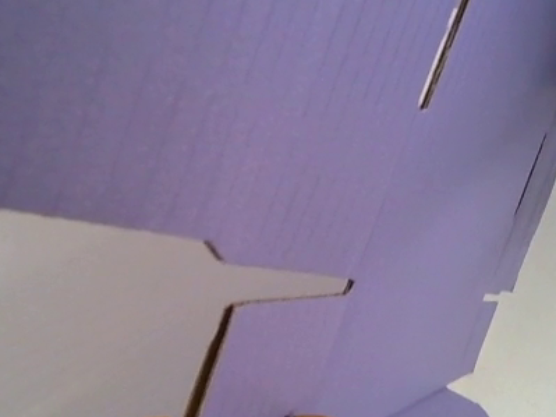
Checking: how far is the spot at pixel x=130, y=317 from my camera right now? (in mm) 193 mm
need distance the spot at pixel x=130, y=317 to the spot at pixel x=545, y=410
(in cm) 20.8 cm
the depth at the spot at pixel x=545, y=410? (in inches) 10.7 in
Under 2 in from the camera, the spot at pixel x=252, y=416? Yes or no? no
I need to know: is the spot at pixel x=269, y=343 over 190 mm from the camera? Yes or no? no
